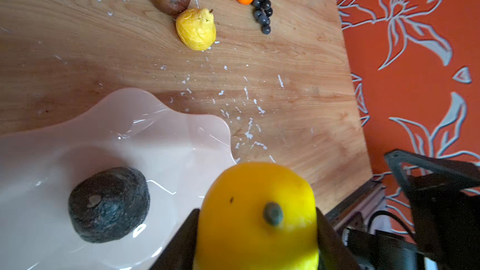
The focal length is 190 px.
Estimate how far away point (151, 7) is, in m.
0.265
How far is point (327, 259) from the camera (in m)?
0.068
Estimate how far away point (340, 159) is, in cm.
51.9
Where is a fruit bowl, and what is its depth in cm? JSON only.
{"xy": [131, 132], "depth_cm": 19.8}
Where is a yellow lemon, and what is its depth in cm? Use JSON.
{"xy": [258, 244], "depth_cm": 6.4}
